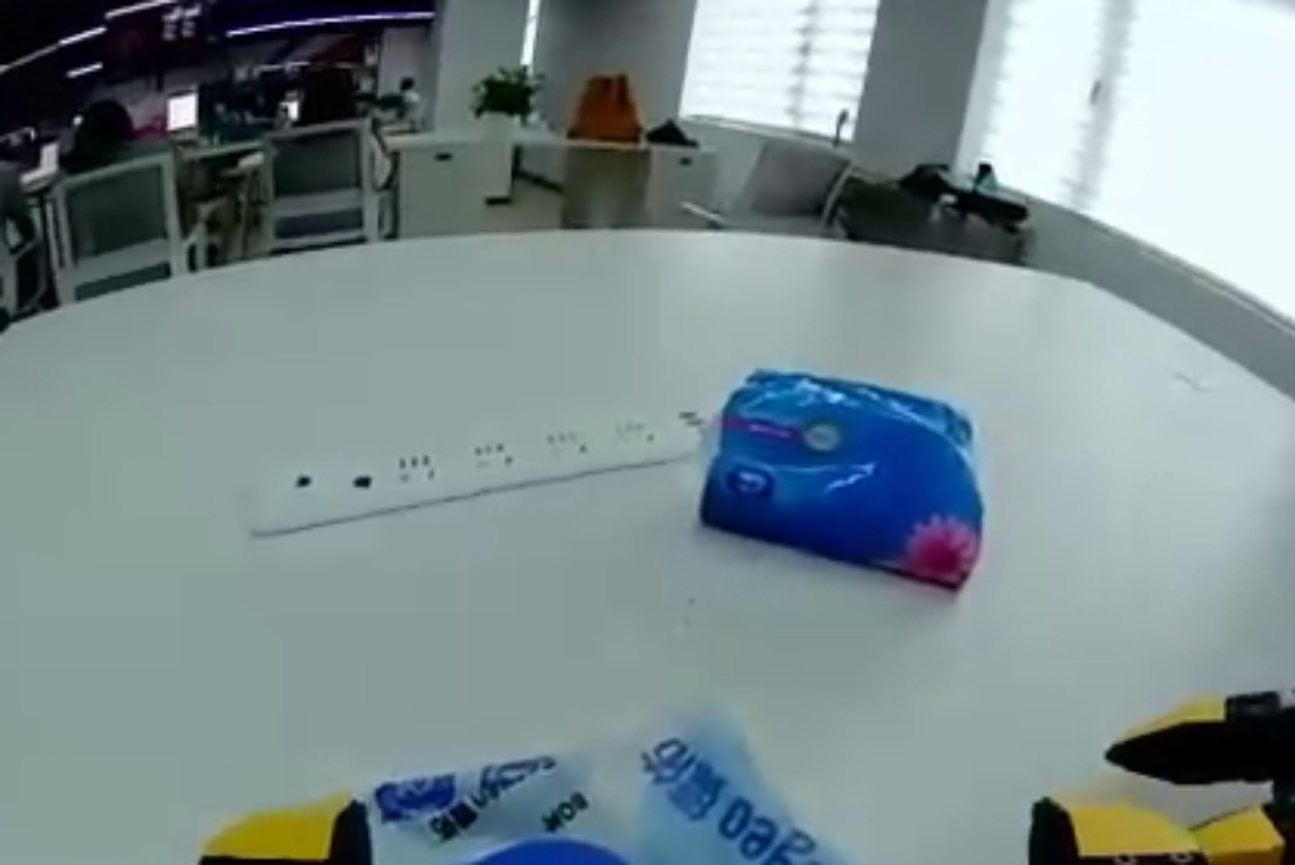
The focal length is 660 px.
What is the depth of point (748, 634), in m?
0.26
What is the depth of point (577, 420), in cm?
38.8
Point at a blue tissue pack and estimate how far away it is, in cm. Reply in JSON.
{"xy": [841, 469], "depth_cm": 30.6}
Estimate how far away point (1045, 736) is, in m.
0.23
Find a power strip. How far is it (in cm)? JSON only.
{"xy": [317, 494], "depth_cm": 28.6}
